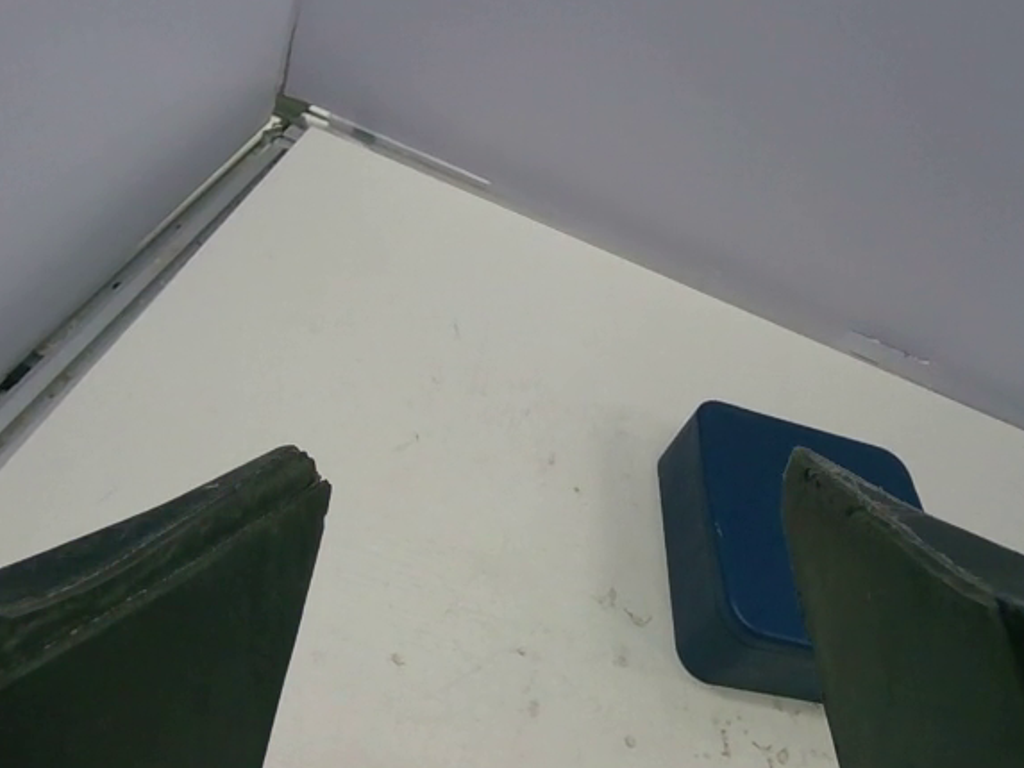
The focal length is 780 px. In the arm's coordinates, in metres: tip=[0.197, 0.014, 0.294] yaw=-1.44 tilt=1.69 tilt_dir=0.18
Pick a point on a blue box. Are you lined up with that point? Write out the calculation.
Blue box: at (740, 631)
Where the gripper would land if lowered straight down: below the image
Gap right in the image ≈ 0.200 m
Gap up in the image ≈ 0.118 m
Image right, in the arm's axes = (cos(yaw), sin(yaw)) = (cos(-1.44), sin(-1.44)) = (0.130, -0.991)
Image up, in the arm's axes = (-sin(yaw), cos(yaw)) = (0.991, 0.130)
Move = gap right * image right + gap up * image up = 0.200 * (0.130, -0.991) + 0.118 * (0.991, 0.130) = (0.143, -0.183) m
New position = tip + move = (0.197, 0.014) + (0.143, -0.183) = (0.340, -0.169) m
Length of the move = sqrt(0.143^2 + (-0.183)^2) = 0.232 m
Lined up (within 0.02 m)? 0.232 >= 0.02, so no
